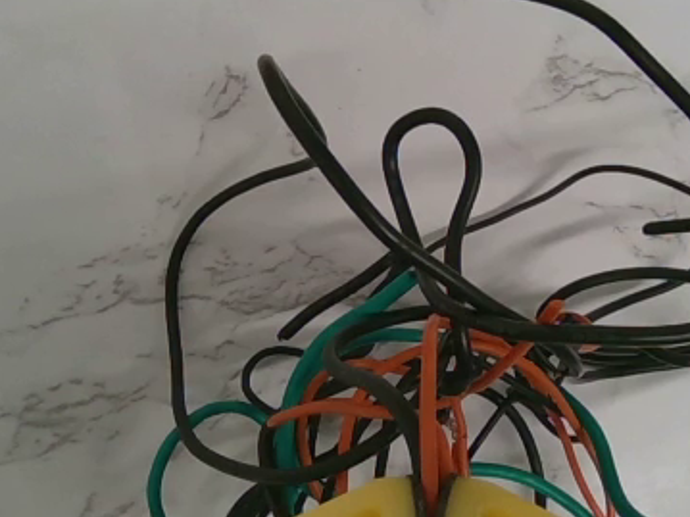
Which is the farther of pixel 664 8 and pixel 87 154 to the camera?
pixel 664 8

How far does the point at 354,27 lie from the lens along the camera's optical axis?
187mm

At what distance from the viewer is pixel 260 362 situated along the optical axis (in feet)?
0.570

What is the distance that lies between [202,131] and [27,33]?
43mm

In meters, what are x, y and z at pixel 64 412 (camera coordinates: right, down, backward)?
(-0.060, 0.033, -0.167)

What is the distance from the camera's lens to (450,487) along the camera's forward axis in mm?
86

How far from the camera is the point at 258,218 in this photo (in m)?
0.178

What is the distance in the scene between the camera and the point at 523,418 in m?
0.180

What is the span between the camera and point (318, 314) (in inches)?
6.94

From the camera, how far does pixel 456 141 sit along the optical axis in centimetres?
18.7

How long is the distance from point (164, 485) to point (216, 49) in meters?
0.101

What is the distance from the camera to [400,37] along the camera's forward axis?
0.189 meters

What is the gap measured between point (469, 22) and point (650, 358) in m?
0.097

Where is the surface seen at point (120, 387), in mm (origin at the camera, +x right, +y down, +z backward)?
(-49, 28, -169)

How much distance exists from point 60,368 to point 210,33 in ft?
0.274

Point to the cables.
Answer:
[542,314]
